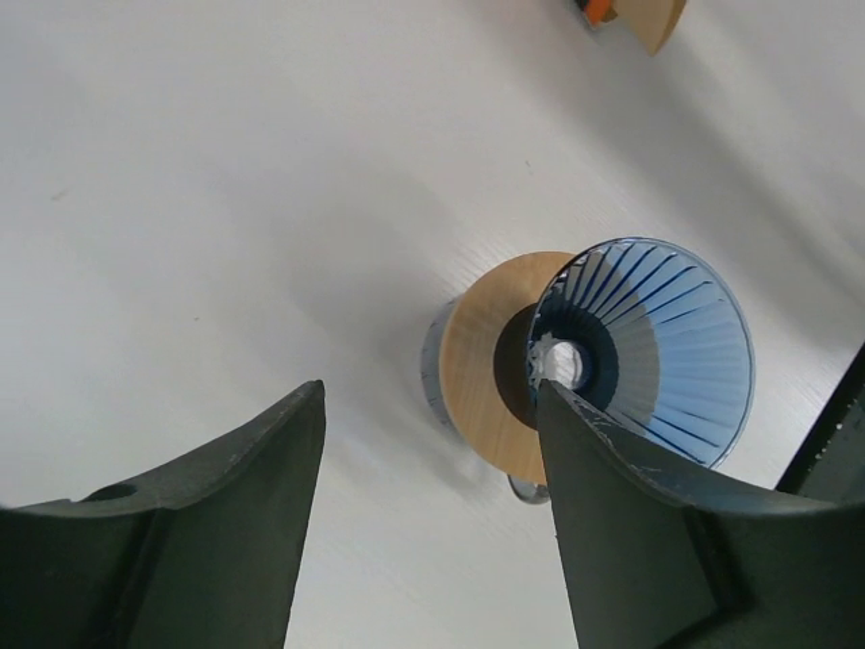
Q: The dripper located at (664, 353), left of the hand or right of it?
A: right
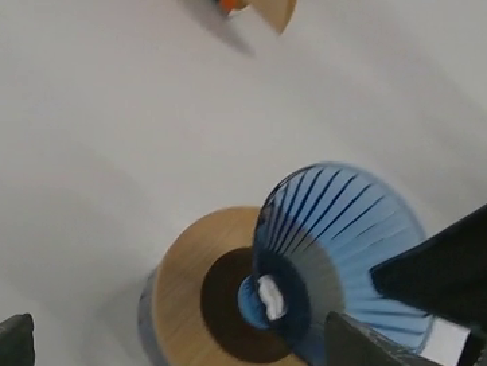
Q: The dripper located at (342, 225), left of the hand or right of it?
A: right
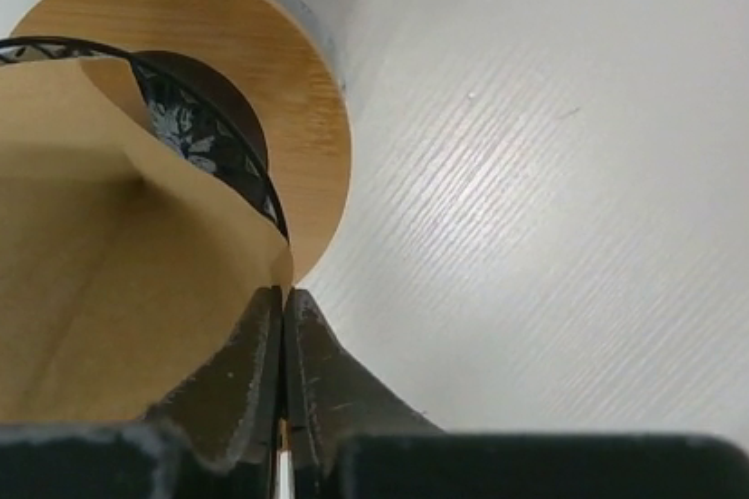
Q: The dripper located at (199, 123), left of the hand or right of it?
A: left
